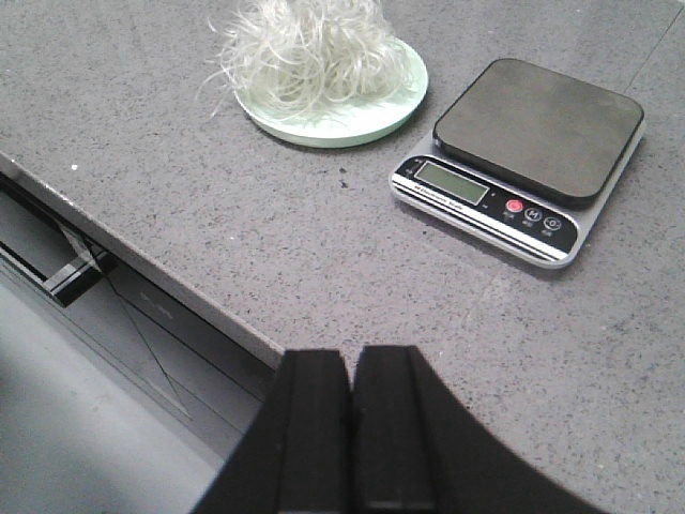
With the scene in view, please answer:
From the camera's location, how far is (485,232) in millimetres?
379

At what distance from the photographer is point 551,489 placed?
6.8 centimetres

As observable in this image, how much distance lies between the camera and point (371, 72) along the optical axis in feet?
1.558

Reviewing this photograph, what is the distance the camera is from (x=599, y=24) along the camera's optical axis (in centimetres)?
59.7

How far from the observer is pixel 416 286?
0.373 meters

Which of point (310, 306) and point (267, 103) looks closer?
point (310, 306)

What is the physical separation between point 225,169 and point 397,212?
0.152 meters

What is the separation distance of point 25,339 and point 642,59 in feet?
4.489

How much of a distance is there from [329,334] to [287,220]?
0.352ft

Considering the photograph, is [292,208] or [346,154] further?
[346,154]

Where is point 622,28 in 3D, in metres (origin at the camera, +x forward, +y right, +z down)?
(0.592, 0.316, -0.241)

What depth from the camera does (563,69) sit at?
542 mm

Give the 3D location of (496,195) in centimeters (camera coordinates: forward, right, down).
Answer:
(39.8, 11.8, -3.7)

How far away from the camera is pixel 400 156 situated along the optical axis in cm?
45.9

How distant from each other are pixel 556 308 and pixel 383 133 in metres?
0.205

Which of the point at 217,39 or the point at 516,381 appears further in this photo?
the point at 217,39

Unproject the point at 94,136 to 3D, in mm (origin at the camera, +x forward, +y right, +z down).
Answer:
(477, -220, -97)

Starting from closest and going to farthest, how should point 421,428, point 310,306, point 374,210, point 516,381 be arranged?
1. point 421,428
2. point 516,381
3. point 310,306
4. point 374,210

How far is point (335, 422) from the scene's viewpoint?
0.084m

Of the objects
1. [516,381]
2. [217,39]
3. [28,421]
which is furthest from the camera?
[28,421]

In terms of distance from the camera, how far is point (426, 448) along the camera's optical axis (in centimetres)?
7.9

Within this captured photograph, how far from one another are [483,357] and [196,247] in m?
0.219

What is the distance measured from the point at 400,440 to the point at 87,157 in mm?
454
